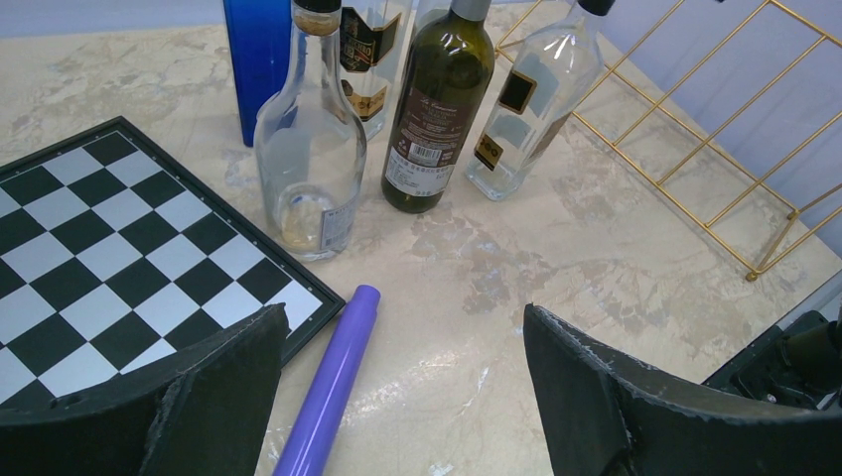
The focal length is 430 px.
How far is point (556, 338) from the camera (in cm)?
11.4
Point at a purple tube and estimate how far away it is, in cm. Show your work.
Location: (341, 354)
Opposite edges: (314, 377), (349, 392)
Size in pixels = sqrt((349 - 314)^2 + (392 - 377)^2) = 38 px
True size: about 3.0 cm
Distance from the camera = focal length * true size / size in pixels = 430 * 3.0 / 38 = 33.9 cm
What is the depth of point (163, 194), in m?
0.404
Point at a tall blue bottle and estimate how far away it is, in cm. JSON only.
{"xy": [261, 74], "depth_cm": 41.5}
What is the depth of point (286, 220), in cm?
37.3
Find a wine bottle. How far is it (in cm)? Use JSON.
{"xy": [448, 69], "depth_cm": 34.2}
